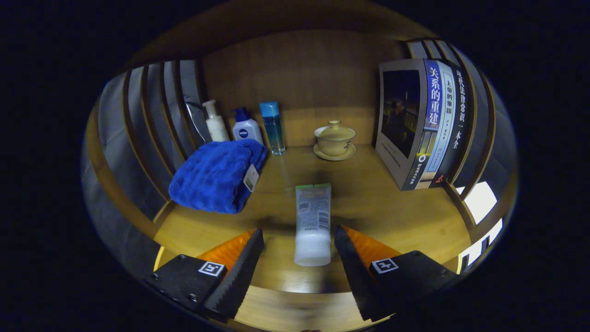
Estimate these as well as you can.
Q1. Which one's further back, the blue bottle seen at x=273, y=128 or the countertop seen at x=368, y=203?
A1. the blue bottle

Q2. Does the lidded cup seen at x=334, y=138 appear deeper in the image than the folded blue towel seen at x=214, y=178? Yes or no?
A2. yes

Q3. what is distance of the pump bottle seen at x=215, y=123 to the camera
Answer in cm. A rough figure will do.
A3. about 33 cm

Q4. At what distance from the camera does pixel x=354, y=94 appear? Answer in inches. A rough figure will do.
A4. about 11 in

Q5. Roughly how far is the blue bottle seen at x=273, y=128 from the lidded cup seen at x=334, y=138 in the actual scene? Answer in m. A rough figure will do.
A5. about 0.14 m

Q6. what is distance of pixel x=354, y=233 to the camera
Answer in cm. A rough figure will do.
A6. about 12 cm

